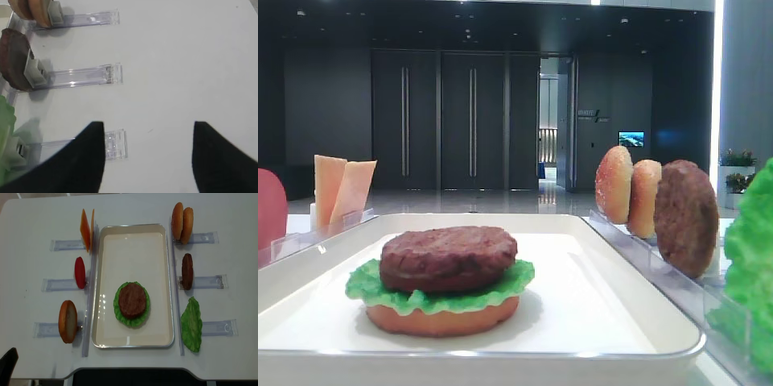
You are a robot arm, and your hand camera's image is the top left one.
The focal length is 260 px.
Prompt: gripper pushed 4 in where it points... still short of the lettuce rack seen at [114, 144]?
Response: yes

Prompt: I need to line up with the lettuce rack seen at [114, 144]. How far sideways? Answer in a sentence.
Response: The sideways correction needed to align the end effector with the lettuce rack seen at [114, 144] is 45 mm to the left.

